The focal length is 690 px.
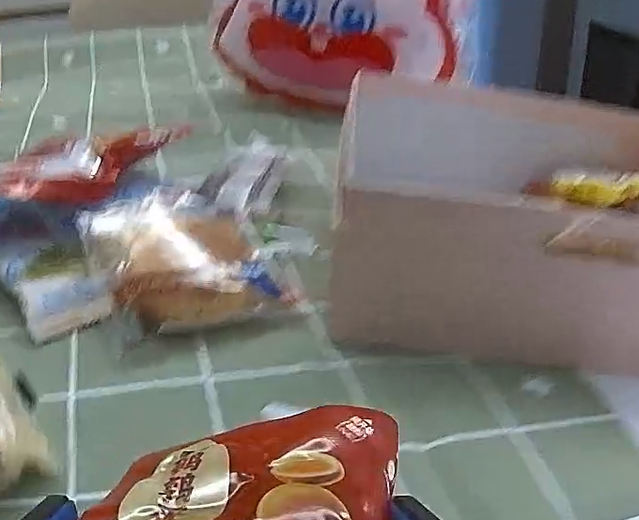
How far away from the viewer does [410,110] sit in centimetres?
42.6

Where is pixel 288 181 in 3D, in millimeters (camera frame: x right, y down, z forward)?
(-18, -49, 435)

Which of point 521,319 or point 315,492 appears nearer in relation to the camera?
point 315,492

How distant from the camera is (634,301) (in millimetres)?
263

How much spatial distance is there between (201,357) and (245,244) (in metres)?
0.07

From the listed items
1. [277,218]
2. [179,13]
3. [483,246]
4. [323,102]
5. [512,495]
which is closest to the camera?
[512,495]

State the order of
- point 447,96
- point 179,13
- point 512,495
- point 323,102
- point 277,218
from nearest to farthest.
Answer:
1. point 512,495
2. point 277,218
3. point 447,96
4. point 323,102
5. point 179,13

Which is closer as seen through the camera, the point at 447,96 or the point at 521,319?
the point at 521,319

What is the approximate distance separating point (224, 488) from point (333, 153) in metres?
0.37

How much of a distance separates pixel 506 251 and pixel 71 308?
0.575ft

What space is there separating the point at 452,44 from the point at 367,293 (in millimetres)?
325

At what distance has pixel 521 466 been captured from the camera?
22.4 centimetres

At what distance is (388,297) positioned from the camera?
272 mm

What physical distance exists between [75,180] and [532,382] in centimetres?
21.2

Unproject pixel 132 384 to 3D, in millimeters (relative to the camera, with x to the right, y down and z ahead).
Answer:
(-68, 45, 248)

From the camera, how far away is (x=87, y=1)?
0.98 metres

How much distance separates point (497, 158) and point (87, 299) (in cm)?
26.9

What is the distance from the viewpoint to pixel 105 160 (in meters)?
0.32

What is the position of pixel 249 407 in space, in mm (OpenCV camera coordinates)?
(-24, 52, 242)

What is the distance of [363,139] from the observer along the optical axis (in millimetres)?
431

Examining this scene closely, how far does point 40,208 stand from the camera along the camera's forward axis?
0.35m

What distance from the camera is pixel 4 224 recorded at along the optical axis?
0.33m

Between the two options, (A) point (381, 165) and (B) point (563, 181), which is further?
(A) point (381, 165)
